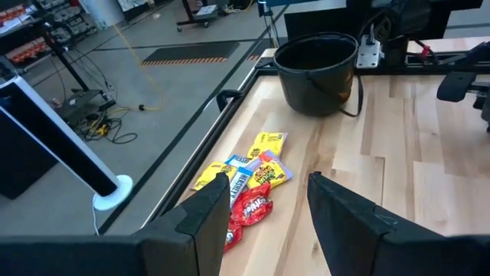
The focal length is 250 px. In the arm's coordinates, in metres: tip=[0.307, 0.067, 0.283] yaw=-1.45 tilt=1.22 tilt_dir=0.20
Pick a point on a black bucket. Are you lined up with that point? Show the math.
Black bucket: pixel (318, 73)
Spot straight below the gripper: below the picture
Offset right in the picture ≈ 0.094 m
Offset up in the picture ≈ 0.367 m
Picture right, in the arm's axes = (cos(yaw), sin(yaw)) = (cos(-1.45), sin(-1.45)) = (0.121, -0.993)
Picture up, in the arm's axes = (-sin(yaw), cos(yaw)) = (0.993, 0.121)
Move = offset right × picture right + offset up × picture up = 0.094 × (0.121, -0.993) + 0.367 × (0.993, 0.121) = (0.376, -0.049) m
New position = tip + move = (0.307, 0.067) + (0.376, -0.049) = (0.683, 0.018) m
Length of the move = √(0.376² + (-0.049)²) = 0.379 m
Lined up (within 0.02 m)? 0.379 ≥ 0.02, so no
